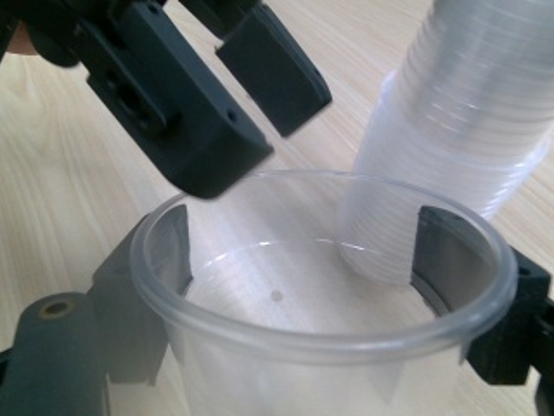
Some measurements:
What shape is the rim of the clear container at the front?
The rim is round.
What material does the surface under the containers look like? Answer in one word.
Wood
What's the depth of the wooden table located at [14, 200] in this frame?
approx. 8.8 inches
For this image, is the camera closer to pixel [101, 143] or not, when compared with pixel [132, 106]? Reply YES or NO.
NO
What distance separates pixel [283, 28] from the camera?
approx. 5.0 inches
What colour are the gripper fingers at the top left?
Black
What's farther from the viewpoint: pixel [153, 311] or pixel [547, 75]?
pixel [547, 75]
